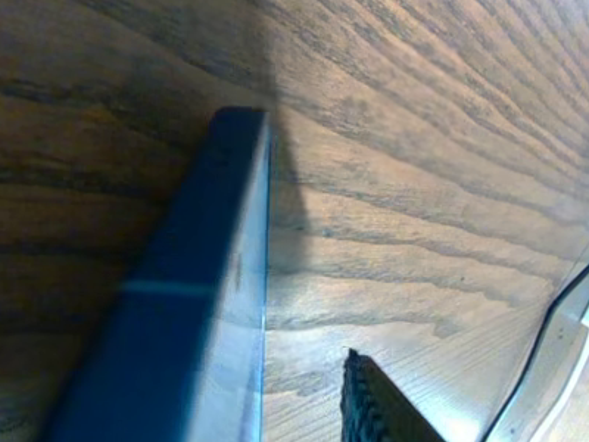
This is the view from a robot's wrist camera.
**How much distance separates the camera from the spot at pixel [524, 221]? (Unit: millimeters) Digits only.**
221

**Estimate the distance from the camera to the spot at pixel [542, 308]. (Unit: millimeters) Digits only.**
342

**How much is the distance from the spot at pixel [327, 357] to the spot at pixel [452, 24]? (Unit: millimeters) Digits only.**
91

**How far into the scene is the spot at pixel [485, 168], counting from the camera? (Unit: millimeters) Digits only.**
162

**Depth estimate for the spot at pixel [131, 62], please. (Unit: millimeters) Digits only.**
61

**depth of the spot at pixel [327, 357]
(Unit: millimeters) Digits only.**
135

**Depth-wise, the spot at pixel [527, 158] or the spot at pixel [452, 24]: which comes first?**
spot at pixel [452, 24]

